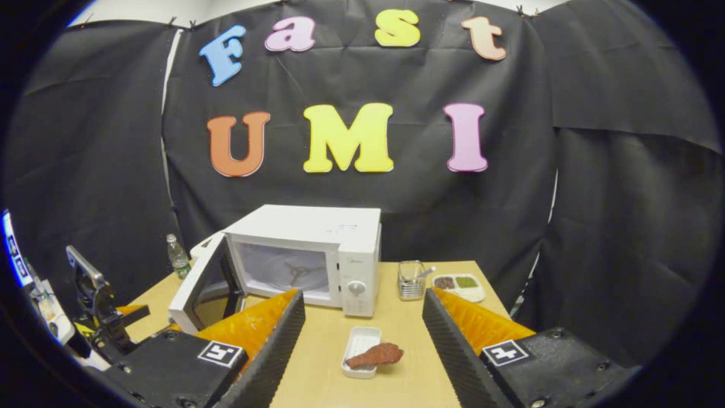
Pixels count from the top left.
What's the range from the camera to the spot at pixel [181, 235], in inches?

Somewhere near 42 inches.

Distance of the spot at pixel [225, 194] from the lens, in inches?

That's 39 inches.

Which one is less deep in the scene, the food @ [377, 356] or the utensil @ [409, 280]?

That's the food.

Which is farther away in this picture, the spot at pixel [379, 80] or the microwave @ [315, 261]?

Looks like the spot at pixel [379, 80].

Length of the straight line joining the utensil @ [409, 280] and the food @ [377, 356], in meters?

The distance is about 0.32 meters.

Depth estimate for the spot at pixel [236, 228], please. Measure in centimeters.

The camera is 60 centimeters from the spot at pixel [236, 228].

